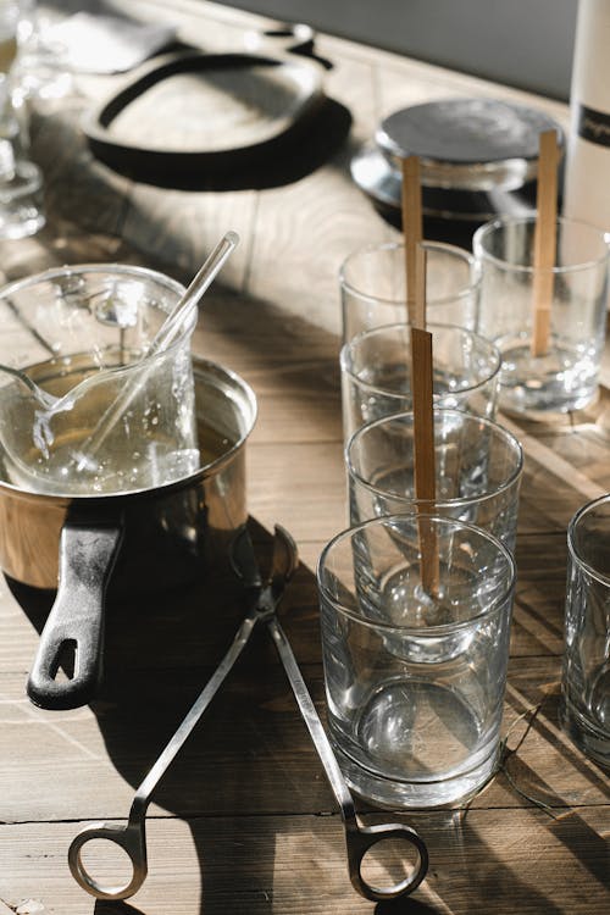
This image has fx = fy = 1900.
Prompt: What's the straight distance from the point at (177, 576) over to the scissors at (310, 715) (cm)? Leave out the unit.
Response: 11

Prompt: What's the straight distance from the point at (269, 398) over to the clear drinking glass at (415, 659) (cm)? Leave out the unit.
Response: 28

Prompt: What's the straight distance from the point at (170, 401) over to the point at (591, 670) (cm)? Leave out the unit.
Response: 21

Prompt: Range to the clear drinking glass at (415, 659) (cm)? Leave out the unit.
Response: 71

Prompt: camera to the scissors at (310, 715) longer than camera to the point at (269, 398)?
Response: no

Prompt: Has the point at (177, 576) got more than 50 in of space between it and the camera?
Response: no

